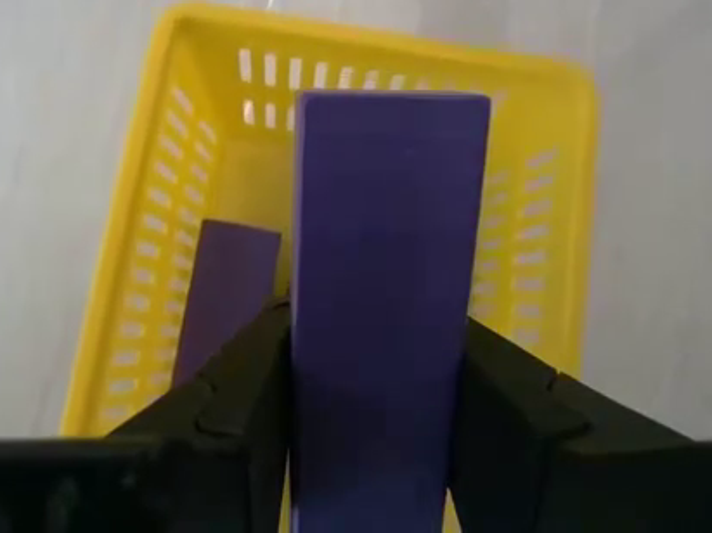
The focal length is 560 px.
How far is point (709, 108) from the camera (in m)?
0.201
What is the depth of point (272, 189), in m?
0.170
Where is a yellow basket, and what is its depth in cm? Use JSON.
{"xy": [224, 40], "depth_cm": 13.0}
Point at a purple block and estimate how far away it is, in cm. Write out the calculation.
Location: (390, 146)
Opposite edges: (294, 310), (464, 315)
Apparent span = √((464 - 294)² + (315 - 310)²) = 170 px
True span ≈ 2.3 cm
Distance from the camera = focal length × true span / apparent span = 560 × 2.3 / 170 = 7.6 cm
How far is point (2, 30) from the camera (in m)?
0.182
